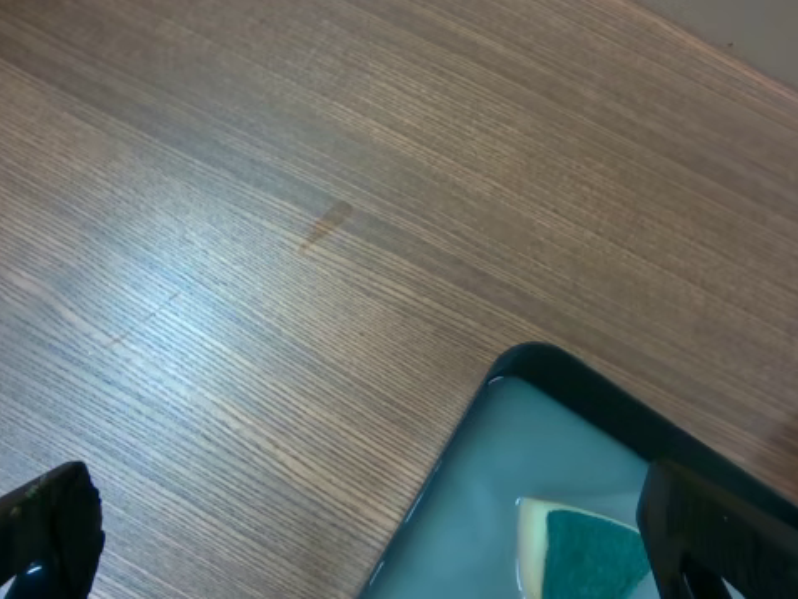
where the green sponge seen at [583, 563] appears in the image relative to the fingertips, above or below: below
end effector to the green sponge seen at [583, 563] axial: 8.3 cm
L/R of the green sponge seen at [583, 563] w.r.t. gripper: right
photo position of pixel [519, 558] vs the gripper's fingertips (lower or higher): lower
